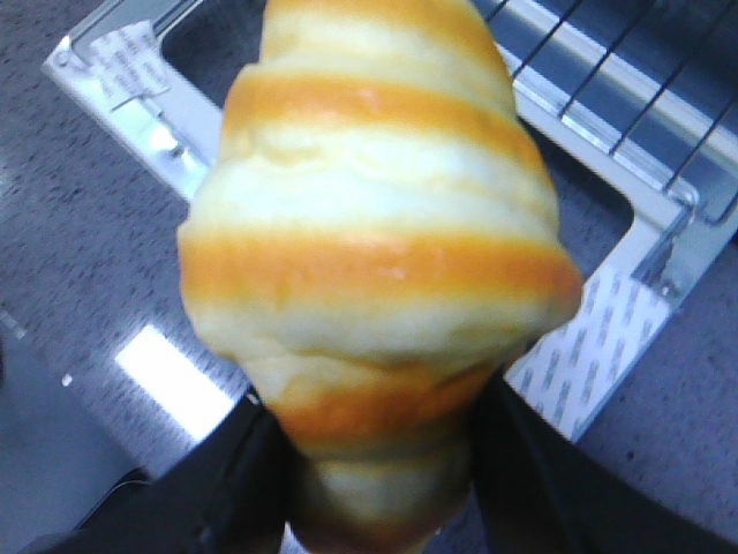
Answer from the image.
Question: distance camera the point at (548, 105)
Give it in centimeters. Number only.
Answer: 25.6

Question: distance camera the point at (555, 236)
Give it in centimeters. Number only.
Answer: 9.4

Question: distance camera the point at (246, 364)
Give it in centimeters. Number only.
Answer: 8.9

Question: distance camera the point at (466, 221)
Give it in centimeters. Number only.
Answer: 8.0

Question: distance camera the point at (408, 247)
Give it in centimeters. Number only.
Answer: 7.6

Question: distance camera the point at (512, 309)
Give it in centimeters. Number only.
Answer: 8.3

